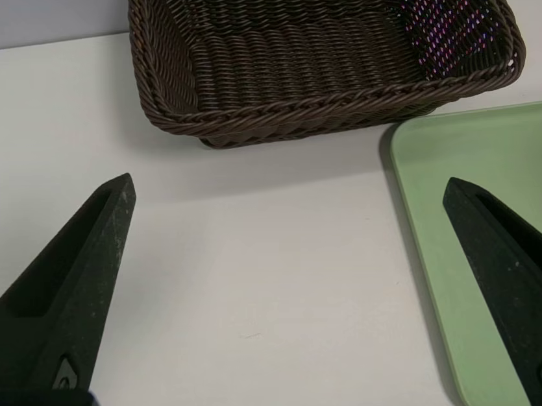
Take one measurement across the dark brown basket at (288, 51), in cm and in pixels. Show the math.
True size ≈ 29.8 cm
Edges: (132, 56), (524, 56)
Size in the image = 524 − 132 = 392 px
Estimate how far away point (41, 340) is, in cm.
6.8
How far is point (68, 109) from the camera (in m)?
0.43
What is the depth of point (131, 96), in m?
0.43
